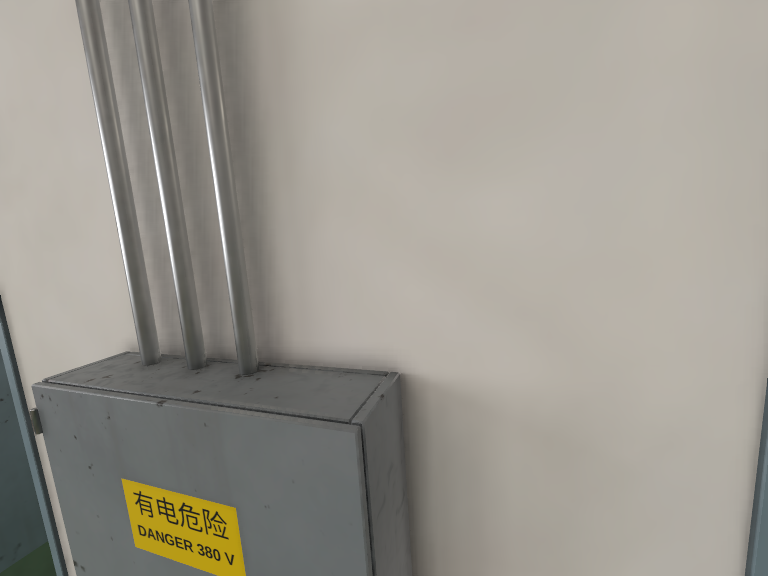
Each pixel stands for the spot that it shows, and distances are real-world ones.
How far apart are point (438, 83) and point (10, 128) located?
2.692 feet

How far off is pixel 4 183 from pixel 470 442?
0.997 meters

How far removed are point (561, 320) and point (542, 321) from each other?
20 mm

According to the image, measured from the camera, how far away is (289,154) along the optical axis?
0.474 meters

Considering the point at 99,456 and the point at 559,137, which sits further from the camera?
the point at 99,456

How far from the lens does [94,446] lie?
492mm

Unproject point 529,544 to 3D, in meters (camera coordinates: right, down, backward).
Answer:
(0.191, 0.337, -0.455)

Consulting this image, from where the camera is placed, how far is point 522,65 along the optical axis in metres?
0.366

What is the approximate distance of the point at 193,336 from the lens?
524mm

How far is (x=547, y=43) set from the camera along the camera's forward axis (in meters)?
0.356

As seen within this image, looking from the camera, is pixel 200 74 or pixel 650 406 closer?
pixel 650 406

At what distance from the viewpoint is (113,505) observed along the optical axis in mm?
501

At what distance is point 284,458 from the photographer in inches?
14.83

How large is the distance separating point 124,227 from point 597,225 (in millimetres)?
644

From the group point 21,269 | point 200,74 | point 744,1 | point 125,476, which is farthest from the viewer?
point 21,269

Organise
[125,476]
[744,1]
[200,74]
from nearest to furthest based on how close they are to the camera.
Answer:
1. [744,1]
2. [200,74]
3. [125,476]

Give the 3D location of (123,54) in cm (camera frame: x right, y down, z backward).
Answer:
(-40.6, -36.4, -54.0)

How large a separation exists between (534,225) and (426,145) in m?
0.156

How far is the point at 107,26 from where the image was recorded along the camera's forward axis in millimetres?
541

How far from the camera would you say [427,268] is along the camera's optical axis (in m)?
0.437

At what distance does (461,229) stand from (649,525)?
0.408 m

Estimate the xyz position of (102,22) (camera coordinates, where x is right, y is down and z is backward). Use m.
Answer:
(-0.407, -0.383, -0.500)
